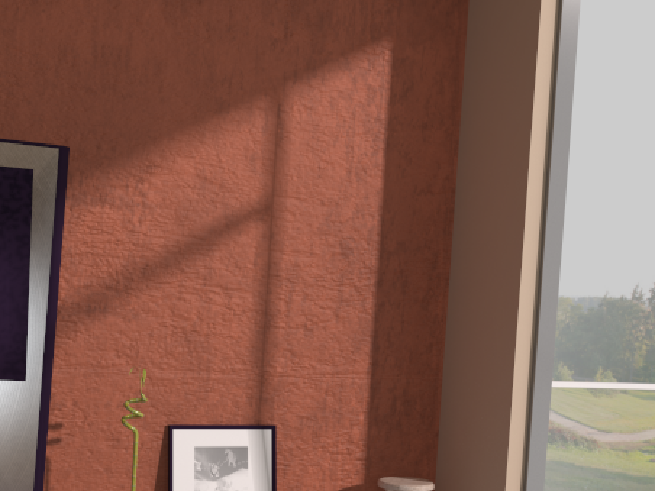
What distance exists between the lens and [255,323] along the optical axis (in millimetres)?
5380

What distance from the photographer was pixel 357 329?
5.58m

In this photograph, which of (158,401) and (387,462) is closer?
(158,401)

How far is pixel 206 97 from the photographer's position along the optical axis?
208 inches

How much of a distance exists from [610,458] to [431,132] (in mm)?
16958

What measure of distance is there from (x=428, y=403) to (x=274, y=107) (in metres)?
1.47

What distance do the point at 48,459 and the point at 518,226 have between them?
2084 mm

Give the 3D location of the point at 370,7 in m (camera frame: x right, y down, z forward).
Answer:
(0.19, -1.01, 5.59)

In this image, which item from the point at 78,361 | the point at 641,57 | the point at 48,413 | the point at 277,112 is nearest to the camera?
the point at 48,413

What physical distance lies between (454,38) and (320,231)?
1.07 m

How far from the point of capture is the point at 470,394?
553 cm

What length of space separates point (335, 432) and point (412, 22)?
181cm

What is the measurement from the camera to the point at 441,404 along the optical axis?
575 cm

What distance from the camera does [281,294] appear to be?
5.43 m

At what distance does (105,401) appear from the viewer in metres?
5.12

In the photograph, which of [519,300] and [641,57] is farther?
[641,57]

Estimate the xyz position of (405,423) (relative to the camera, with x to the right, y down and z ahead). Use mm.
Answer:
(343, 793, 5681)

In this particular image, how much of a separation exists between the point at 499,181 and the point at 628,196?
55.1 feet

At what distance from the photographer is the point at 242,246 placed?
17.6ft

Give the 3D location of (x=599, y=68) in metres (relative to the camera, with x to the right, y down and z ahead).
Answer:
(4.63, -3.02, 21.89)

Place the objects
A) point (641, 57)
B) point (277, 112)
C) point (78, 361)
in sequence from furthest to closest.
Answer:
1. point (641, 57)
2. point (277, 112)
3. point (78, 361)

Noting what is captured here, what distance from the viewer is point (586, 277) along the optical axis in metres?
21.8

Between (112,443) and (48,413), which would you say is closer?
(48,413)
